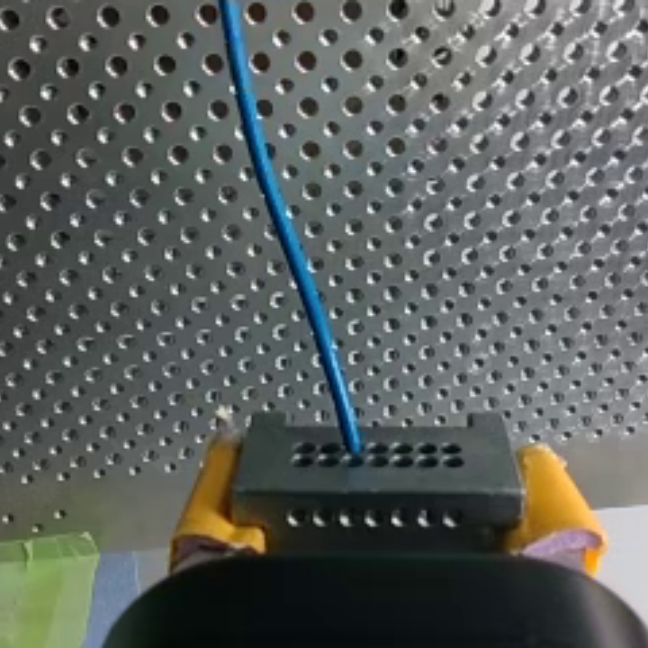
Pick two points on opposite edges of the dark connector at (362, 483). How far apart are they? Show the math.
Physical size ≈ 4.1 cm
Edges: (230, 483), (517, 483)
Size in the image = 517 − 230 = 287 px
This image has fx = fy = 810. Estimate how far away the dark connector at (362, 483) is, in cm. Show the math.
Distance = focal length × physical size ÷ size in the image = 810 × 4.1 ÷ 287 = 11.6 cm
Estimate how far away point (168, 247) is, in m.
0.398
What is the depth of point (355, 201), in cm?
39.6
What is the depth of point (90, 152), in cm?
37.0
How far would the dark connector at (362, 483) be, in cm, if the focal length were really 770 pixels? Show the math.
Distance = focal length × physical size ÷ size in the image = 770 × 4.1 ÷ 287 = 11.0 cm
